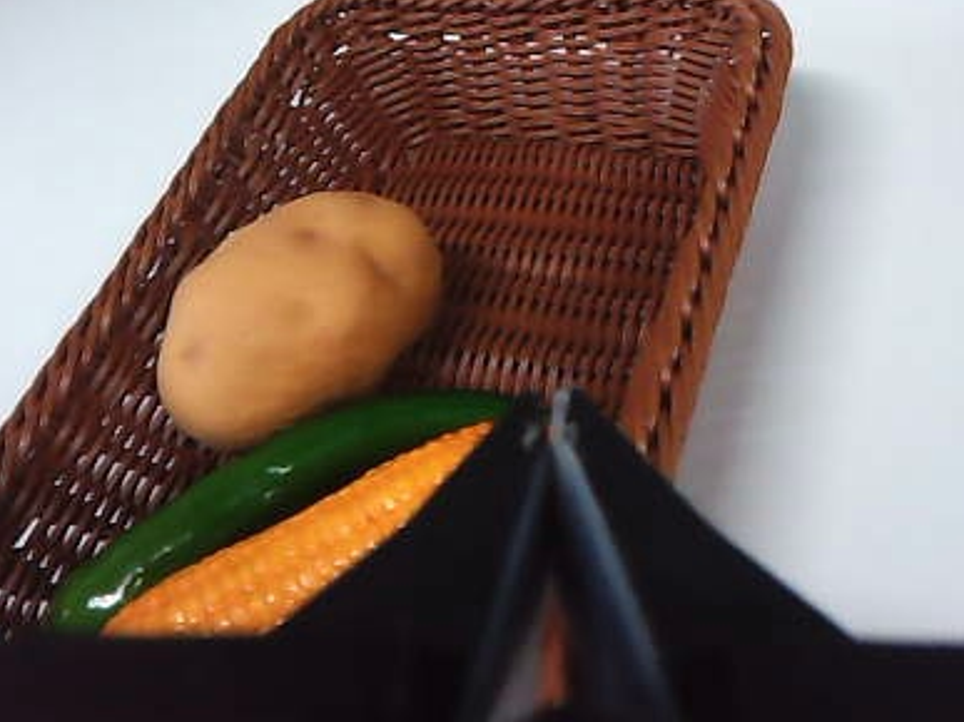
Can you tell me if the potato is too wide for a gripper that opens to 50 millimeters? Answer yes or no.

Yes.

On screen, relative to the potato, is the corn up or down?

Down.

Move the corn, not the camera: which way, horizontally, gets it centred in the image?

Right.

